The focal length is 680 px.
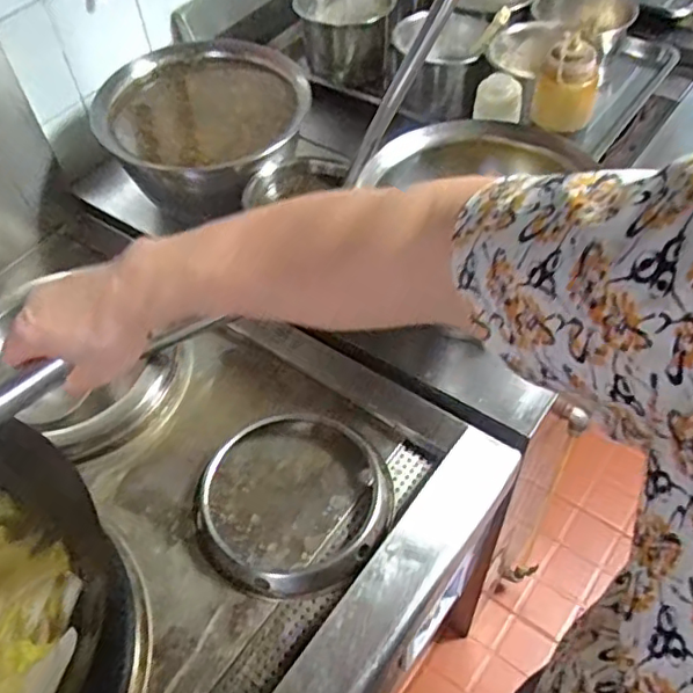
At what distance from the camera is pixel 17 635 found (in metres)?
0.593

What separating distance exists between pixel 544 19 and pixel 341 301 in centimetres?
83.8

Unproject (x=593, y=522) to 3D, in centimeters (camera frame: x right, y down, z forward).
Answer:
(55.8, 39.7, 153.3)

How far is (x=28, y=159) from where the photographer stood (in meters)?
0.980

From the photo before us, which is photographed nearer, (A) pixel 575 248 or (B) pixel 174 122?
(A) pixel 575 248

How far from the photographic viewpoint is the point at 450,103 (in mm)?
1129

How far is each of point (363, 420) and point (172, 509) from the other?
0.817ft

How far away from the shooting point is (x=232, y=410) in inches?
33.68

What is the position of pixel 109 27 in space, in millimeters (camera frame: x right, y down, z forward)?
(-353, -474, 1042)

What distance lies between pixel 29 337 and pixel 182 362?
1.372 feet

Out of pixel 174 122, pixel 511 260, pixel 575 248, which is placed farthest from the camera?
pixel 174 122

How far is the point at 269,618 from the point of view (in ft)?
2.273

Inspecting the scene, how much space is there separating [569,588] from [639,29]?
1.084 metres

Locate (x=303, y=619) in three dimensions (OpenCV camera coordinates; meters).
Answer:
(-0.045, 0.282, 0.690)

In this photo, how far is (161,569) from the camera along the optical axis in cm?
73.2

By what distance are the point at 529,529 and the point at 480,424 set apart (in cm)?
83.6

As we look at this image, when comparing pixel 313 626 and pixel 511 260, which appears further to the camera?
pixel 313 626

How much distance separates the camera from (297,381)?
0.856m

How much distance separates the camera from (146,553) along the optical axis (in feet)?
2.440

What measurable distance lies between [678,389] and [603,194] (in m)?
0.105

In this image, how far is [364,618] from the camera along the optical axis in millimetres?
658

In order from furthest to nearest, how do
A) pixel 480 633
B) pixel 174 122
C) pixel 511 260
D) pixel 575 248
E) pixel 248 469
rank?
1. pixel 480 633
2. pixel 174 122
3. pixel 248 469
4. pixel 511 260
5. pixel 575 248
